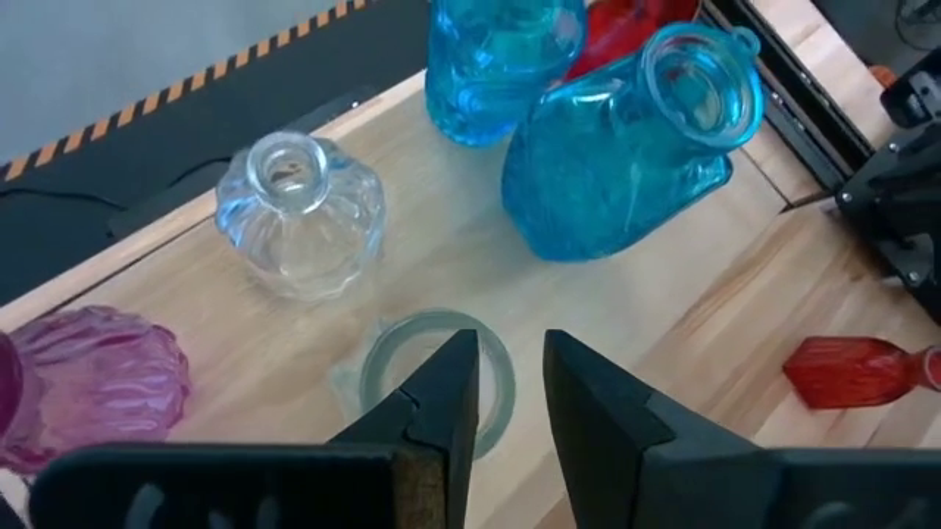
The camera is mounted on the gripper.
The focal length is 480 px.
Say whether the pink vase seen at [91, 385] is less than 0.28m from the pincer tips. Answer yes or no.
Yes.
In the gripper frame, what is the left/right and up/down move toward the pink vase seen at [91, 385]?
Left 0.129m / down 0.029m.
